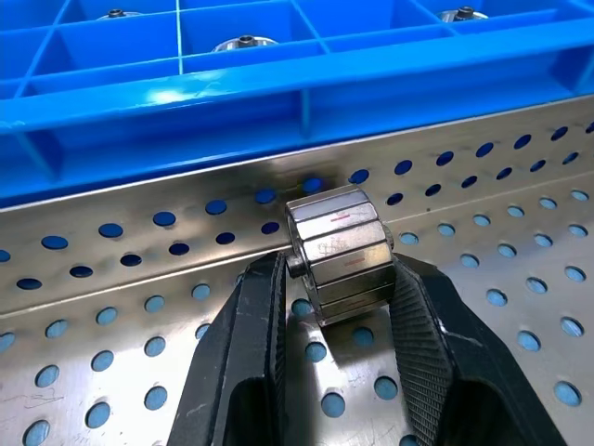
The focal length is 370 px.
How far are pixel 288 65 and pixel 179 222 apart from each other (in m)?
0.052

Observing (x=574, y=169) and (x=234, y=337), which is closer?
(x=234, y=337)

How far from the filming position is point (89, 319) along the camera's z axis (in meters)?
0.111

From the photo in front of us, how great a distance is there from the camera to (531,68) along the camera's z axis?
0.363 ft

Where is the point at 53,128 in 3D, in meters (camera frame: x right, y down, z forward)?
(-0.058, -0.023, 0.086)

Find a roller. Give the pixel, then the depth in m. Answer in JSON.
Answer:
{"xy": [339, 265], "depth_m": 0.086}

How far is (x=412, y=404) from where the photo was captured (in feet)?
0.270

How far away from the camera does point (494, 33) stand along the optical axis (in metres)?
0.103

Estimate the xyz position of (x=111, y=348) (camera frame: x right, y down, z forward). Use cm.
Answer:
(-5.4, 3.6, 10.6)

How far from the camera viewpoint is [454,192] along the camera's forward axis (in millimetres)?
132

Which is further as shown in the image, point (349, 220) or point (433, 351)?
point (349, 220)

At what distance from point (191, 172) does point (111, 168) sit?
2.0 cm

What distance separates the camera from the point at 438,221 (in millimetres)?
134

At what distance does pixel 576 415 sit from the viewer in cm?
9.3

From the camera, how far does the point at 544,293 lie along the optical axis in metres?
0.116

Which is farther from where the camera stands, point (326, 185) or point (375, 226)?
point (326, 185)

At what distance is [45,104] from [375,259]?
0.084m

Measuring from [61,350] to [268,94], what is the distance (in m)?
0.094
